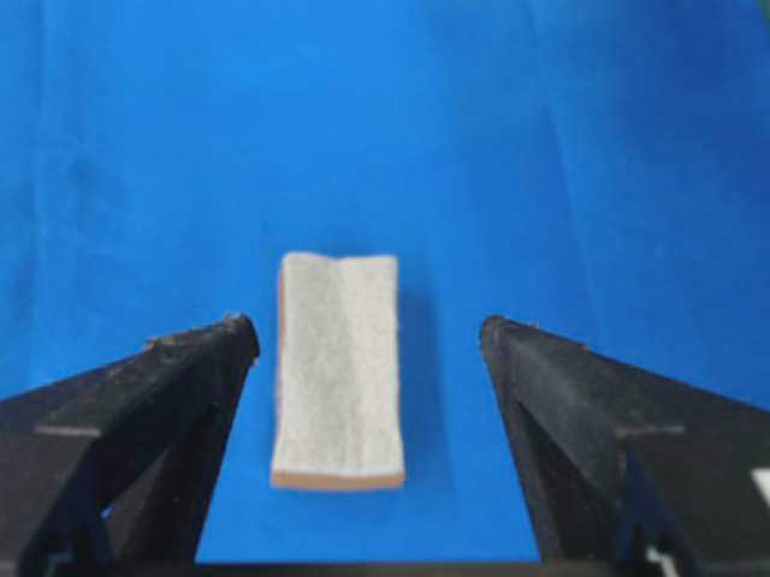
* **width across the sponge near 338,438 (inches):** 2
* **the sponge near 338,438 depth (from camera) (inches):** 13
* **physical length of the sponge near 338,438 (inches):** 4
